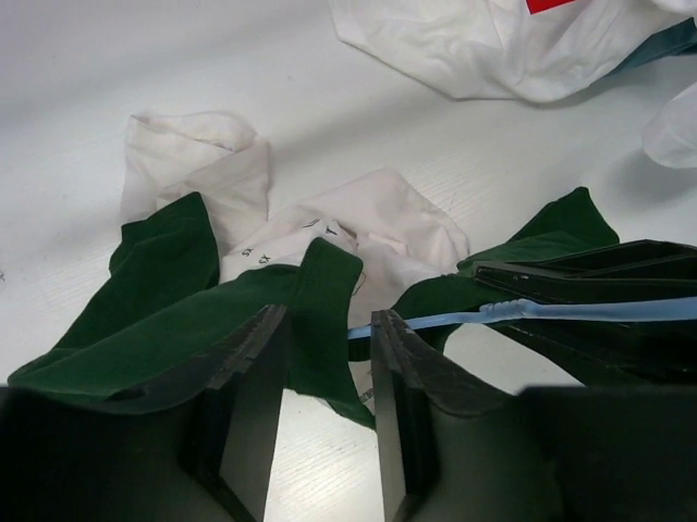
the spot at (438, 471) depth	6 centimetres
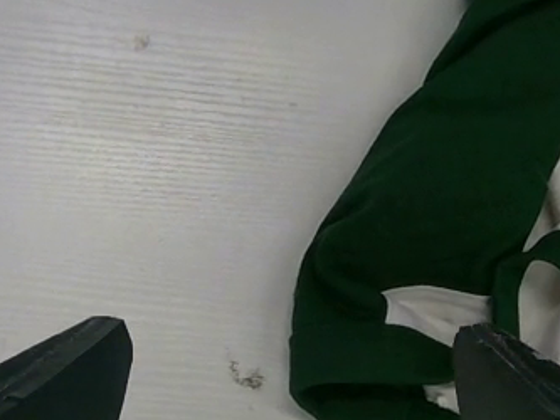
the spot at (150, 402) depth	29 centimetres
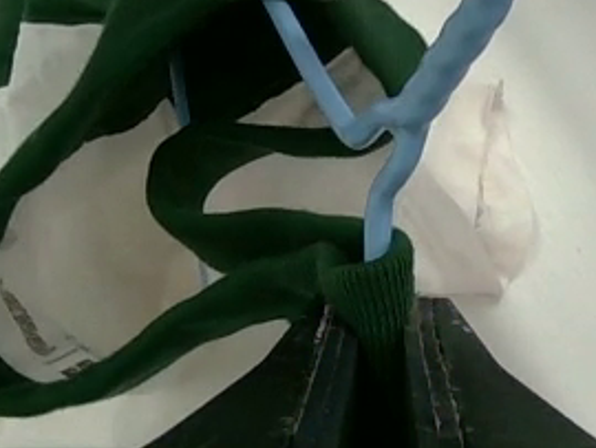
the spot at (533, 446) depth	8 centimetres
